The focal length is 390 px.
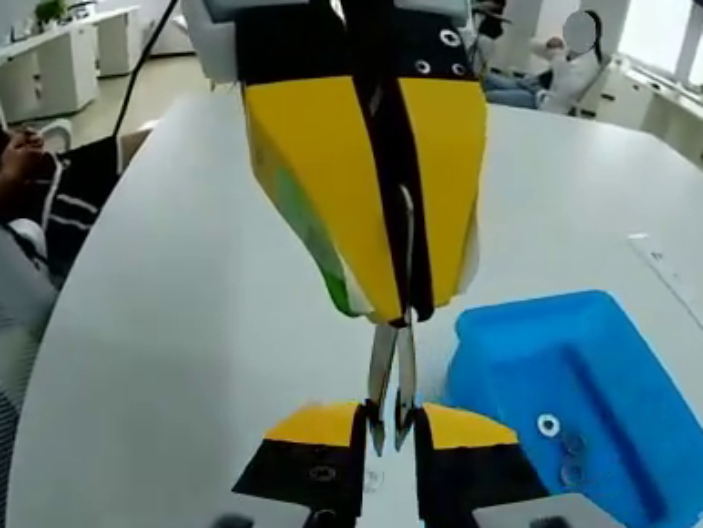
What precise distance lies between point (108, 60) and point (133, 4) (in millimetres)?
758

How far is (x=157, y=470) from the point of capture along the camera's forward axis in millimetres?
167

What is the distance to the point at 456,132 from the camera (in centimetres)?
7.2

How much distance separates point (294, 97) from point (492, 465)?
8.6 cm

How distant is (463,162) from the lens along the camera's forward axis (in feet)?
0.236

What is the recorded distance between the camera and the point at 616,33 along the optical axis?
276.3cm

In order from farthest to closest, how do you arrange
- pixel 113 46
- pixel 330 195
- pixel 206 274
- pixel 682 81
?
pixel 682 81
pixel 113 46
pixel 206 274
pixel 330 195

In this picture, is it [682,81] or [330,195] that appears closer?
[330,195]

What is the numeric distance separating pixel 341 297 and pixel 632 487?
235 millimetres

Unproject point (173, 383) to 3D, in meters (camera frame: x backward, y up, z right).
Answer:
(-0.210, -0.074, -0.109)

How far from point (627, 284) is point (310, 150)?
369 millimetres

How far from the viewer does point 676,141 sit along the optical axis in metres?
2.003

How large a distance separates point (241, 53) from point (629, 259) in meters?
0.424

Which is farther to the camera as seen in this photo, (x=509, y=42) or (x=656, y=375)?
(x=509, y=42)

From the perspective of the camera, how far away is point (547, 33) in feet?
10.060

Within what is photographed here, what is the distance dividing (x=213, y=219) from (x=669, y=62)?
5.832 meters

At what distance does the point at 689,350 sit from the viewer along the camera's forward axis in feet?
0.791

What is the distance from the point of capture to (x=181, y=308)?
254 millimetres

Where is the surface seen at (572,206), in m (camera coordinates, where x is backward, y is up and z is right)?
(-0.410, 0.067, 0.269)

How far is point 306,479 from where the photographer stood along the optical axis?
0.072 metres

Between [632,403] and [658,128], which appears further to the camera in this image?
[658,128]

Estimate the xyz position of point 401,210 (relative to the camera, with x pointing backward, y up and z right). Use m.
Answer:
(-0.073, 0.010, 0.010)

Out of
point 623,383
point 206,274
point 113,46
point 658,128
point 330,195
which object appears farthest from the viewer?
point 113,46
